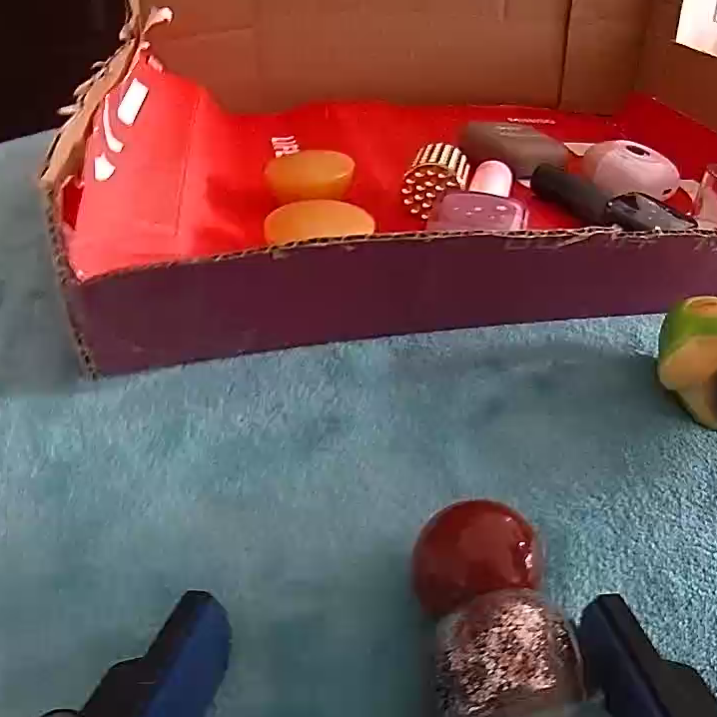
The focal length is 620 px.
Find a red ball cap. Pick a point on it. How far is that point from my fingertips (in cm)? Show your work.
Where the fingertips would meet: pixel (397, 603), depth ≈ 13.1 cm
Red ball cap: pixel (473, 547), depth ≈ 11.1 cm
Forward = object depth - fingertip depth = 11.1 - 13.1 = -2.0 cm
Right of the fingertips ≈ 1.4 cm
Down from the fingertips ≈ -1.6 cm
Distance = √(forward² + right² + down²) = √((-2.0)² + 1.4² + (-1.6)²) = 2.9 cm
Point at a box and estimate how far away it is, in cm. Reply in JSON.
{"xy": [291, 11], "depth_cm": 30.4}
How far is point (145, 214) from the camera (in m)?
0.20
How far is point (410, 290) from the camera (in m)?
0.17
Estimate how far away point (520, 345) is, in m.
0.19
